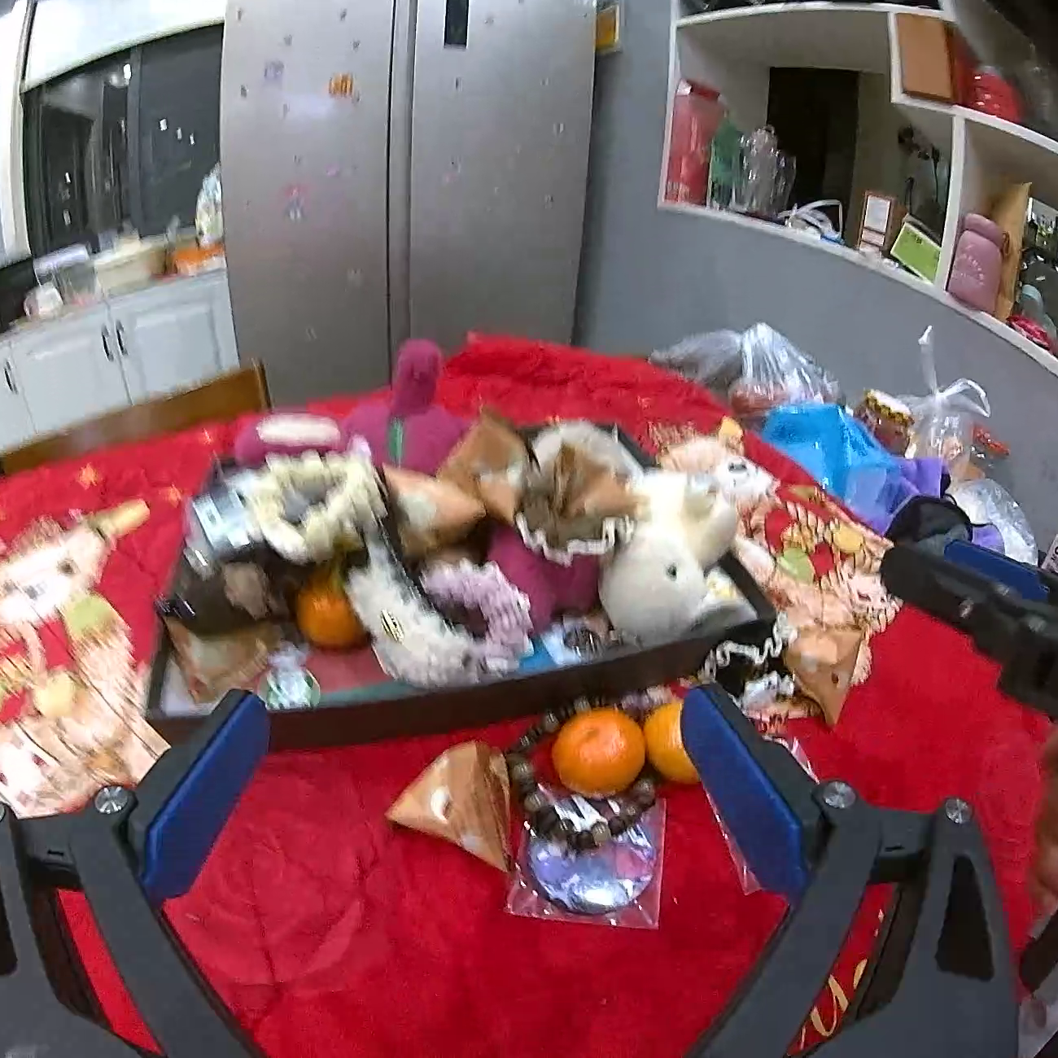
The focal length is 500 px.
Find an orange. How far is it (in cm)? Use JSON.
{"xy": [326, 617], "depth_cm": 22.7}
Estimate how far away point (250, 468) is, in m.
0.30
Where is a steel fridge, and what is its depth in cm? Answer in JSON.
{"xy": [408, 188], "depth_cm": 92.9}
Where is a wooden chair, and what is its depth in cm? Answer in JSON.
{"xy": [147, 420], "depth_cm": 50.7}
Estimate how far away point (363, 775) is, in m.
0.20
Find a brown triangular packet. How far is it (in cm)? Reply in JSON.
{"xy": [465, 802], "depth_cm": 16.4}
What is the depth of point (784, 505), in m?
0.34
